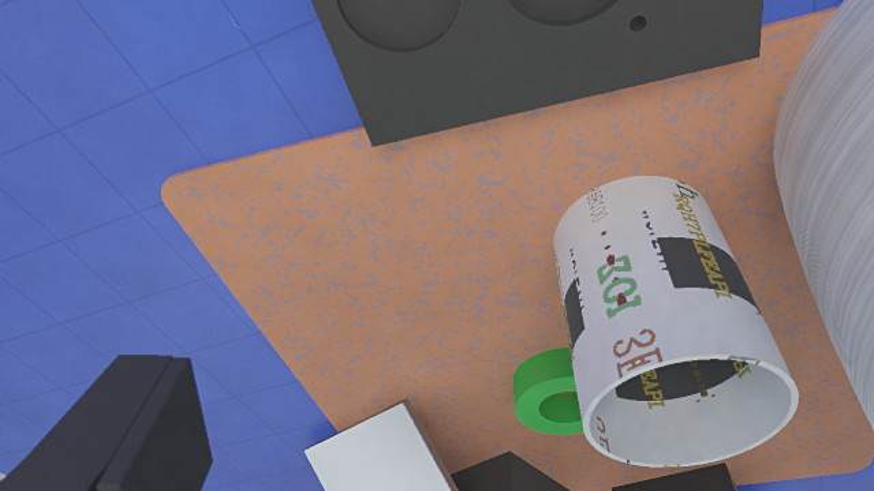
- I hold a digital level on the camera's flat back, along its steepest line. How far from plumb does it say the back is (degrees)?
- 47°
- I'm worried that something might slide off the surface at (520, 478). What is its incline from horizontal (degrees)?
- 90°
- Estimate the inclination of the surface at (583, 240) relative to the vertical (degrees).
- 1°
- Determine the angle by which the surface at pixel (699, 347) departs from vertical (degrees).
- 0°
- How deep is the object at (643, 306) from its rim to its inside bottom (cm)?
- 8.4 cm
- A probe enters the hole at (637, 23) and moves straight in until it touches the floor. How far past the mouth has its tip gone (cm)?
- 0.4 cm
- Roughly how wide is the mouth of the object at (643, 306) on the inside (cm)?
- 6.7 cm
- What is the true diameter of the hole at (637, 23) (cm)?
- 0.5 cm
